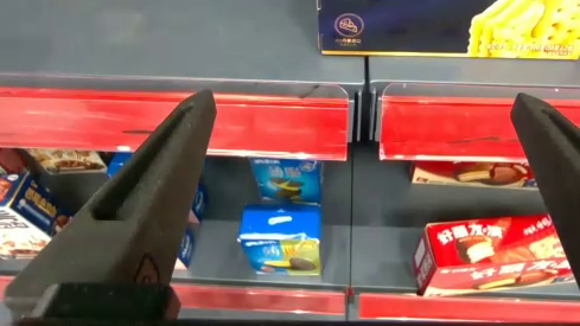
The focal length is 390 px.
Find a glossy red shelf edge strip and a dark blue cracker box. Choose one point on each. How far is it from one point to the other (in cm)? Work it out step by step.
Glossy red shelf edge strip: at (381, 306), depth ~ 55.3 cm
Dark blue cracker box: at (281, 228), depth ~ 48.4 cm
Gap across the image ~ 18.7 cm
Depth gap = 55.3 - 48.4 = 6.9 cm
Total distance = sqrt(gap across the image**2 + depth gap**2) = sqrt(18.7**2 + 6.9**2) = 19.9 cm
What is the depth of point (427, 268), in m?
0.509
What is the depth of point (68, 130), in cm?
24.1
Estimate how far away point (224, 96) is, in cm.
23.5
